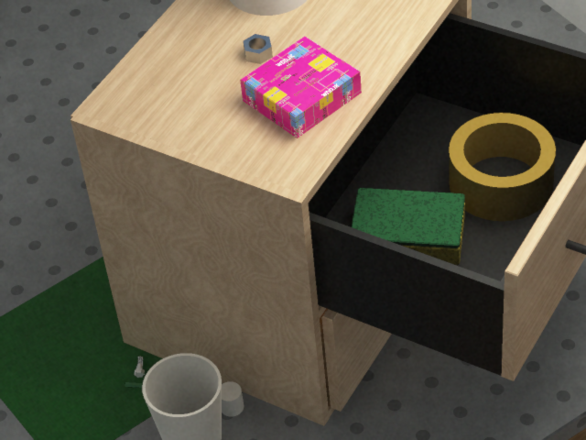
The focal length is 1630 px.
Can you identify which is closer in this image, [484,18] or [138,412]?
[138,412]

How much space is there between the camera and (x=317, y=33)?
1.584 metres

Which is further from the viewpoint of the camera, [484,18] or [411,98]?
[484,18]

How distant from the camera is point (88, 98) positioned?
1.545 metres

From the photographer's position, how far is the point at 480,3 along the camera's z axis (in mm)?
2110

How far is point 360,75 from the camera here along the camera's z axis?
150.5cm

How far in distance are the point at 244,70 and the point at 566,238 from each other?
34.4 cm

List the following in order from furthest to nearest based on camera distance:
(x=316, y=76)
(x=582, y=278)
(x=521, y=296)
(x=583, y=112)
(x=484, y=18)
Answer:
(x=484, y=18) → (x=582, y=278) → (x=583, y=112) → (x=316, y=76) → (x=521, y=296)

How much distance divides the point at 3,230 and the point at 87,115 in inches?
16.15

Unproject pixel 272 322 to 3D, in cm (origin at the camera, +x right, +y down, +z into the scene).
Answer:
(-2.0, 9.9, 158.7)

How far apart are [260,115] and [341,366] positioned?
280 mm

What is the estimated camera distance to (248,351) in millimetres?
1648

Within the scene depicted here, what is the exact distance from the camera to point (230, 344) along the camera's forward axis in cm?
165.7

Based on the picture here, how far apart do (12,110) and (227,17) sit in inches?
20.36

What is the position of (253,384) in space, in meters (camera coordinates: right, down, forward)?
(-0.041, 0.170, 1.689)

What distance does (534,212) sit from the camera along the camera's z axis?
5.297 ft

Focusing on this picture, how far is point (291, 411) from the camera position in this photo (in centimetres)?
168.6
